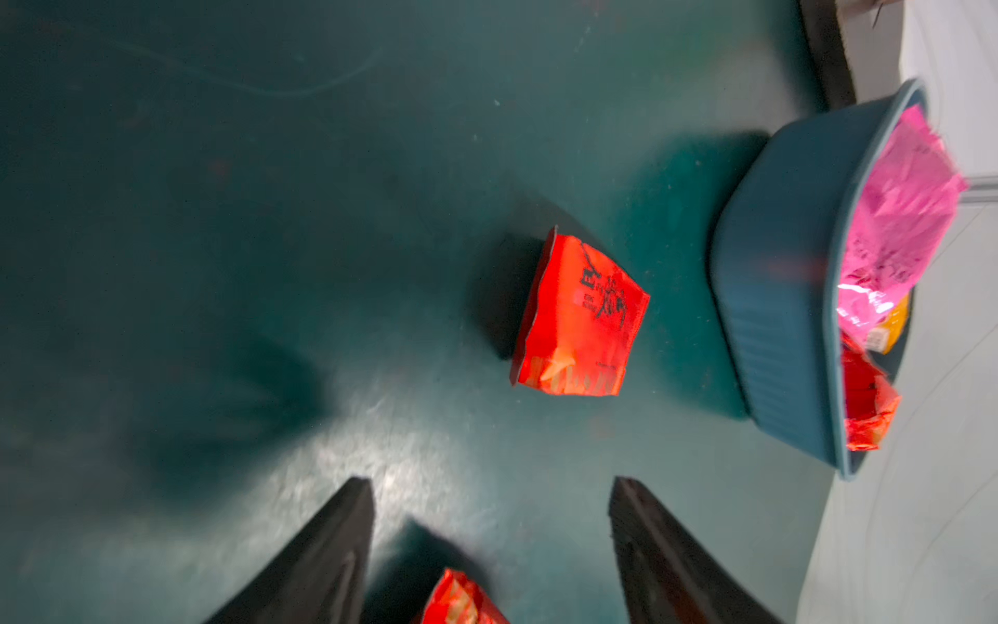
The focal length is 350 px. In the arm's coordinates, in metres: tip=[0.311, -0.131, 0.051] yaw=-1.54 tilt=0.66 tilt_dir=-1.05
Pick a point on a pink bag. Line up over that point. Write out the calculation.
Pink bag: at (906, 209)
Spot straight below the gripper: (429, 430)
Offset right in the picture ≈ 0.232 m
Offset up in the picture ≈ 0.080 m
Picture right, in the arm's axes = (cos(yaw), sin(yaw)) = (cos(-1.54), sin(-1.54)) = (0.031, -1.000)
Picture up, in the arm's axes = (-sin(yaw), cos(yaw)) = (1.000, 0.031)
Move = offset right × picture right + offset up × picture up = 0.232 × (0.031, -1.000) + 0.080 × (1.000, 0.031) = (0.087, -0.230) m
Target = tip + move = (0.311, -0.131) + (0.087, -0.230) = (0.398, -0.361) m
Distance to move = √(0.087² + (-0.230)²) = 0.246 m
Lined up before the move (within 0.02 m)? 0.246 ≥ 0.02, so no
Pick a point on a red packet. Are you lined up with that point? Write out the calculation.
Red packet: at (583, 315)
Spot straight below the gripper: (429, 430)
Offset right in the picture ≈ 0.055 m
Offset up in the picture ≈ 0.038 m
Picture right, in the arm's axes = (cos(yaw), sin(yaw)) = (cos(-1.54), sin(-1.54)) = (0.031, -1.000)
Picture up, in the arm's axes = (-sin(yaw), cos(yaw)) = (1.000, 0.031)
Move = offset right × picture right + offset up × picture up = 0.055 × (0.031, -1.000) + 0.038 × (1.000, 0.031) = (0.040, -0.054) m
Target = tip + move = (0.311, -0.131) + (0.040, -0.054) = (0.351, -0.185) m
Distance to move = √(0.040² + (-0.054)²) = 0.067 m
Lined up (within 0.02 m)? 0.067 ≥ 0.02, so no
